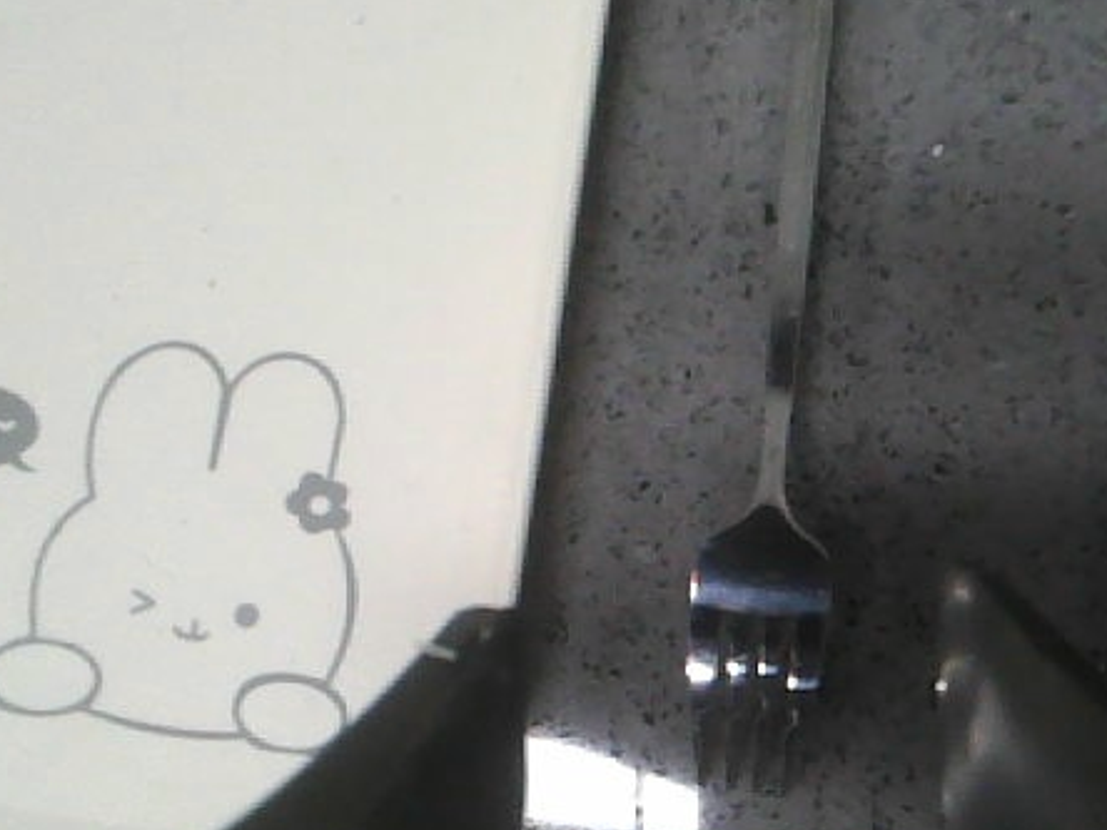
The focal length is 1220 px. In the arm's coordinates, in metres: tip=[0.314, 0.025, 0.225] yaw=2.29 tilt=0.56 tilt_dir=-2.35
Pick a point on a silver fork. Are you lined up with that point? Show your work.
Silver fork: at (761, 589)
Spot straight below the gripper: (773, 651)
Gap right in the image ≈ -0.001 m
Gap up in the image ≈ 0.011 m
Image right, in the arm's axes = (cos(yaw), sin(yaw)) = (cos(2.29), sin(2.29)) = (-0.659, 0.752)
Image up, in the arm's axes = (-sin(yaw), cos(yaw)) = (-0.752, -0.659)
Move = gap right * image right + gap up * image up = -0.001 * (-0.659, 0.752) + 0.011 * (-0.752, -0.659) = (-0.008, -0.008) m
Goal = tip + move = (0.314, 0.025) + (-0.008, -0.008) = (0.306, 0.017) m
Distance to move = sqrt((-0.008)^2 + (-0.008)^2) = 0.011 m
Lined up (within 0.02 m)? 0.011 < 0.02, so yes
